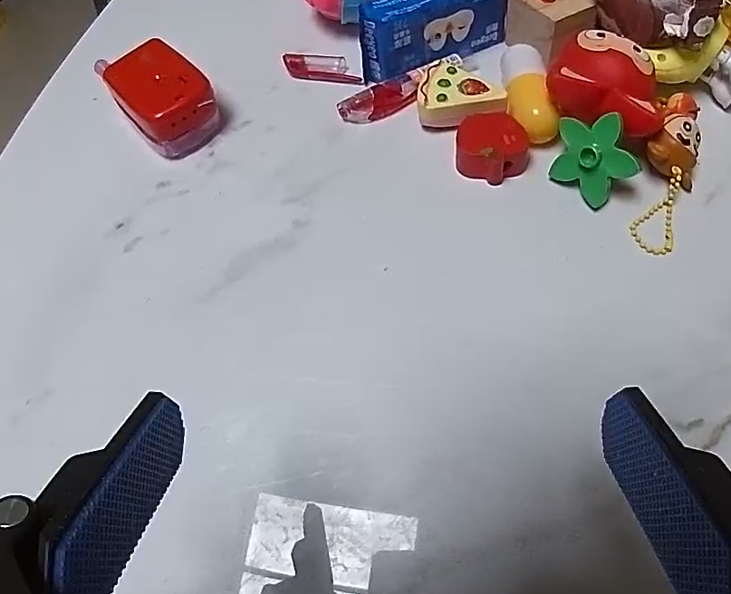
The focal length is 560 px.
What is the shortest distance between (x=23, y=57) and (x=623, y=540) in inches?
88.30

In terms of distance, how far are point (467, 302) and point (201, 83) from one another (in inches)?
6.24

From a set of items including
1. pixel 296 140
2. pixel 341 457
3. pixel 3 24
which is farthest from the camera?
pixel 3 24

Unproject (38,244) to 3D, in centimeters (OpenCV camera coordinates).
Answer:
(-16.3, -2.3, 24.3)

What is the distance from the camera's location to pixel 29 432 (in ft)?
0.637

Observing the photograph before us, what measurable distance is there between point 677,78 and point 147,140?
0.264m

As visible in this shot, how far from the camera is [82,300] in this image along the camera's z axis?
223mm

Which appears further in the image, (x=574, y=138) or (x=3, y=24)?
(x=3, y=24)

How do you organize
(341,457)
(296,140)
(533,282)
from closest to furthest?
(341,457) → (533,282) → (296,140)

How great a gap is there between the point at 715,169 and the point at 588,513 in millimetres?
170

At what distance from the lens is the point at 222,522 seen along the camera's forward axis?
173 mm

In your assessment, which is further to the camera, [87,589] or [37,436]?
[37,436]

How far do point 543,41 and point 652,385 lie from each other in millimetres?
173

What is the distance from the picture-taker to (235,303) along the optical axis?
214 mm

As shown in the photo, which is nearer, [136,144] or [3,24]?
[136,144]

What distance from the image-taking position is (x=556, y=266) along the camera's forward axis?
206mm

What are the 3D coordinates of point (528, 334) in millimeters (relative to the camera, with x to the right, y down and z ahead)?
(58, 14, 194)

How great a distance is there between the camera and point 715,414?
168 mm

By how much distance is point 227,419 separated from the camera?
191 mm

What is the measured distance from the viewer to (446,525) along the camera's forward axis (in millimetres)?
165

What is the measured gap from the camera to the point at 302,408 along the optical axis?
19.0 cm

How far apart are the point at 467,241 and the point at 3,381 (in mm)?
210

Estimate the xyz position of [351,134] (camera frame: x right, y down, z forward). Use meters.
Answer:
(-0.007, -0.075, 0.252)
